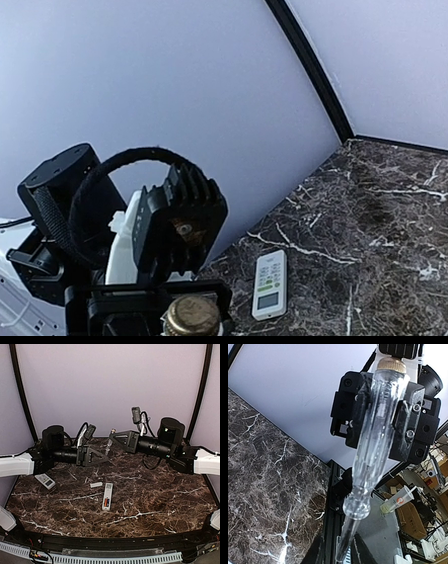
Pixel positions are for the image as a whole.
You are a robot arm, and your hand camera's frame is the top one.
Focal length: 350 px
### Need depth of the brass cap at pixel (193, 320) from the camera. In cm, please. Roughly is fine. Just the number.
7

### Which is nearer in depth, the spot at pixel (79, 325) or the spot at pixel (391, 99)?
spot at pixel (79, 325)

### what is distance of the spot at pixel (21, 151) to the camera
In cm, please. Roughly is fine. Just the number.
58

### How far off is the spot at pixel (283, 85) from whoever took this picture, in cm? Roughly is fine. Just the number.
79

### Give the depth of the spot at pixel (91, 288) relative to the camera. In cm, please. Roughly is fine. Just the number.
17

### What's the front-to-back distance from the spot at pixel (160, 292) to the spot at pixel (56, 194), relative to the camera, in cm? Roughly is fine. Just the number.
3

